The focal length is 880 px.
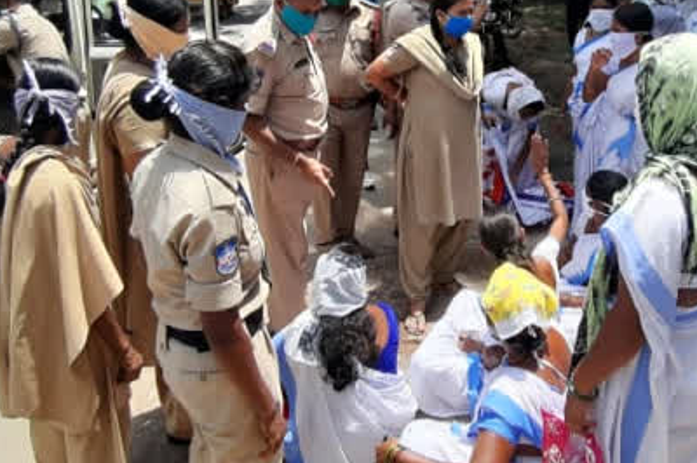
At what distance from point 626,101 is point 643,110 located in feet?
8.16

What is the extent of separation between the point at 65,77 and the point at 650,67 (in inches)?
70.4

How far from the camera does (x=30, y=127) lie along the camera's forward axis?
2.79 meters

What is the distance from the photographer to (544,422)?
2.67 meters

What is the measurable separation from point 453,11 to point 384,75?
0.48 meters

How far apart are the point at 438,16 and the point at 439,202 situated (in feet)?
3.09

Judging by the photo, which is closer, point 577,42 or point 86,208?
point 86,208

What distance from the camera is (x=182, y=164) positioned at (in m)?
2.33

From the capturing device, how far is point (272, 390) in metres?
2.56

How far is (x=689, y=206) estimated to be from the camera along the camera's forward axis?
2.00 metres

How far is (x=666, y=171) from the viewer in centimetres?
203

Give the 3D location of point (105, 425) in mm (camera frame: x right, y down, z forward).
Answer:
(-781, 628, 3026)

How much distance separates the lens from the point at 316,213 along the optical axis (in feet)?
18.1

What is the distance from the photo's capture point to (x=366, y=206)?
677 centimetres

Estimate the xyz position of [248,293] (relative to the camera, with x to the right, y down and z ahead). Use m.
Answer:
(-0.27, 0.17, 2.53)

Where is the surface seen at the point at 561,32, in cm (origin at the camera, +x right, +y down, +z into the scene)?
(374, -350, 1502)

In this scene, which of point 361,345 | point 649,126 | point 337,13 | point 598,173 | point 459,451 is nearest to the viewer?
point 649,126

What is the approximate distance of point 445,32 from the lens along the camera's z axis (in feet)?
14.2

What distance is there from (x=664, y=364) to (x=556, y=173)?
5.20 metres

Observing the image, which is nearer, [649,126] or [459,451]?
[649,126]

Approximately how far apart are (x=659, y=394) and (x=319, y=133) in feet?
8.38

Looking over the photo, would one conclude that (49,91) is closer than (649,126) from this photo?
No

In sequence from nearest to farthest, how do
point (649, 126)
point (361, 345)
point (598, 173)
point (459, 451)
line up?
point (649, 126) → point (459, 451) → point (361, 345) → point (598, 173)
